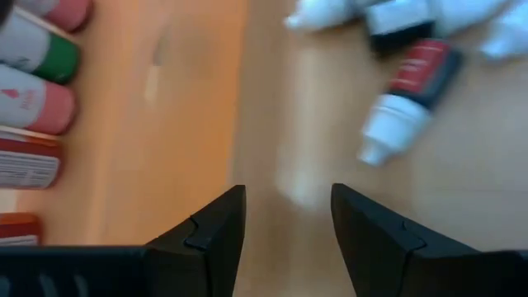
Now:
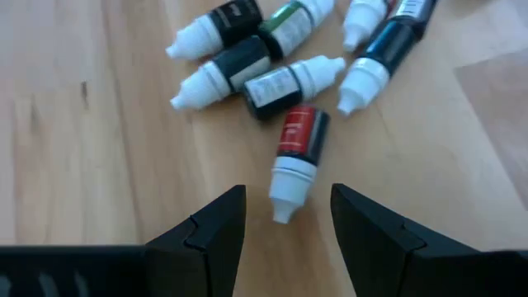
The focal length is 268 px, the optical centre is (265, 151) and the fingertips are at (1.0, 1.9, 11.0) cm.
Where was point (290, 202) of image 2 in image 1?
[387, 145]
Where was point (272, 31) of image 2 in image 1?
out of view
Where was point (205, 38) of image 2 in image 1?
out of view
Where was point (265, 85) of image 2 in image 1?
[394, 10]
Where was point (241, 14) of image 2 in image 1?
out of view
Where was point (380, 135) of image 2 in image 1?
out of view
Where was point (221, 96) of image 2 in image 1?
[341, 20]
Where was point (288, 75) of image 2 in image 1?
[426, 0]
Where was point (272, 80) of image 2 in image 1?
[405, 5]
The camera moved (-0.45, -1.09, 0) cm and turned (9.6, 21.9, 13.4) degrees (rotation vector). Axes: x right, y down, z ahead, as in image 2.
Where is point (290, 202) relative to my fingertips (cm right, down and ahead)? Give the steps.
Same point in image 1: (387, 145)
Lens distortion: small
With the camera's turn undone = (387, 145) rotated by (-9.6, -21.9, -13.4) degrees = (279, 174)
Disparity in y = 174 − 202 = -28 px
Pixels from centre = 174 − 151 = 23 px
Depth = (focal length × move down − pixels from centre × move ahead) / disparity = (268 × (-1.09) − 23 × 0) / (-28) = (-292.12 − 0) / (-28) = -292.12 / (-28) = 10.4 cm
Right of the camera = (x − centre x) × depth / focal length = (290 − 265) × 10.4 / 268 = 1.0 cm
Down from the camera = (y − centre y) × depth / focal length = (202 − 151) × 10.4 / 268 = 2.0 cm
Offset = (right, down, depth) − fingertips = (1.0, 2.0, 10.4) − (1.0, 1.9, 11.0) = (0.0, 0.1, -0.6) cm
Between the fingers? yes
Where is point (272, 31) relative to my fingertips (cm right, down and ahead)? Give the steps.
Same point in image 1: out of view, so can't triangulate
Estimated depth ≈ 11.9 cm
Right of the camera = (x − centre x) × depth / focal length = (272 − 265) × 11.9 / 268 = 0.3 cm
Down from the camera = (y − centre y) × depth / focal length = (31 − 151) × 11.9 / 268 = -5.3 cm
Offset = (right, down, depth) − fingertips = (0.3, -5.3, 11.9) − (1.0, 1.9, 11.0) = (-0.7, -7.2, 0.9) cm
Between the fingers? no
